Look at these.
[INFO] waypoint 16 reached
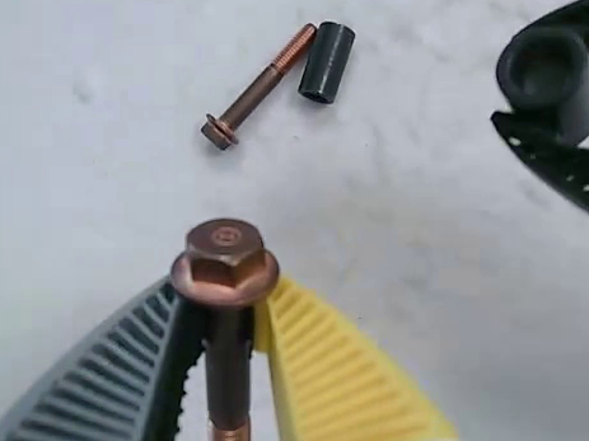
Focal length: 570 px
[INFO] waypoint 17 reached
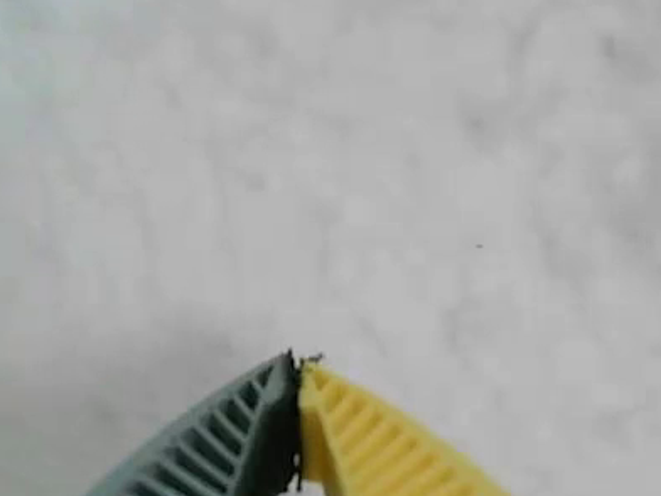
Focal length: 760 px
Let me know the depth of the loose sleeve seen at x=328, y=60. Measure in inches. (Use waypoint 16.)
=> 10.3 in.
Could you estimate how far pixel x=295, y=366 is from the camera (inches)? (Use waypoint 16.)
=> Approximately 4.0 in.
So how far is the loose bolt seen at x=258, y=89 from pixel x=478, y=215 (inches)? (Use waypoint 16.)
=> 4.5 in or so.
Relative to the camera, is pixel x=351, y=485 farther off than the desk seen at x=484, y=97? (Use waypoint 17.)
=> nope
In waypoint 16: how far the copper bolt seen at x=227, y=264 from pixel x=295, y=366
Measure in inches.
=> About 0.9 in.
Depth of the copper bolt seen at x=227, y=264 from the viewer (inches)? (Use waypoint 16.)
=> Close to 4.3 in.
